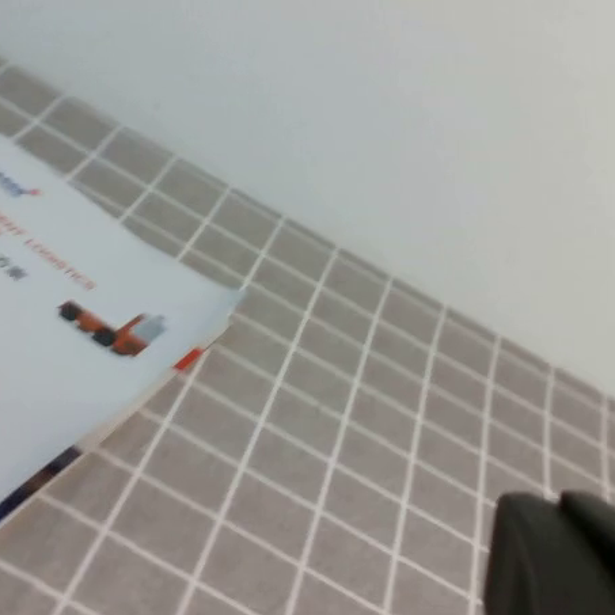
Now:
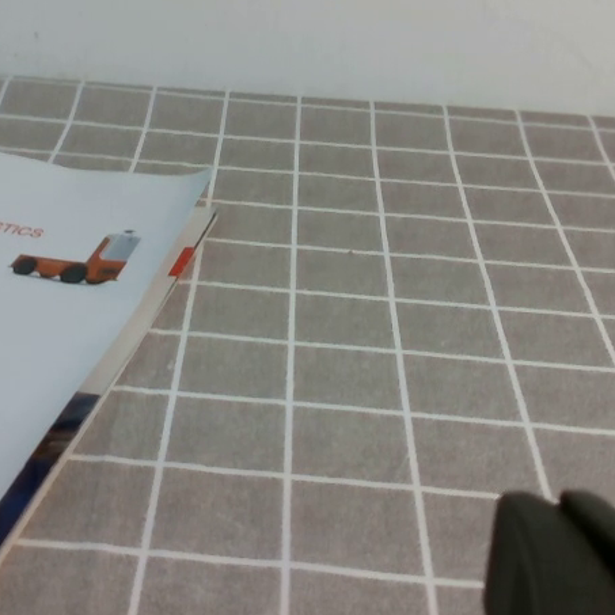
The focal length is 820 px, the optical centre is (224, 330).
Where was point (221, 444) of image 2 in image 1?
[156, 532]
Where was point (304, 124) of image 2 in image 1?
[331, 273]
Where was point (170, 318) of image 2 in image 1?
[159, 405]
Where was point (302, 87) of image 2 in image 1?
[344, 240]
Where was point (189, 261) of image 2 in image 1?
[193, 360]
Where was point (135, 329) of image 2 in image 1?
[132, 406]
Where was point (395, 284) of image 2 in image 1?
[340, 450]
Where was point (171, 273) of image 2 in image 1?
[176, 366]
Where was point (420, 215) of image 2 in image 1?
[385, 397]
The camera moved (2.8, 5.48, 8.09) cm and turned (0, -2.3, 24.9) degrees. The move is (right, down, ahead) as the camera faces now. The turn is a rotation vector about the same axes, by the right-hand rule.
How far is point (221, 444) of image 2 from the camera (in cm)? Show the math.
In image 1: (156, 532)
Lens distortion: small
Corrected for the turn = (156, 532) rotated by (0, 2.3, -24.9) degrees = (279, 535)
Disparity in y = 535 - 444 = 91 px
Pixels from centre = 535 - 330 = 205 px
Depth = (focal length * move down - pixels from centre * move ahead) / disparity = (820 * 5.48 - 205 * 8.09) / 91 = (4493.6 - 1658.45) / 91 = 2835.15 / 91 = 31.2 cm
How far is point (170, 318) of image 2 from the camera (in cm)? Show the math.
In image 1: (159, 405)
Lens distortion: small
Corrected for the turn = (159, 405) rotated by (0, 2.3, -24.9) degrees = (229, 418)
Disparity in y = 418 - 318 = 100 px
Pixels from centre = 418 - 330 = 88 px
Depth = (focal length * move down - pixels from centre * move ahead) / disparity = (820 * 5.48 - 88 * 8.09) / 100 = (4493.6 - 711.92) / 100 = 3781.68 / 100 = 37.8 cm
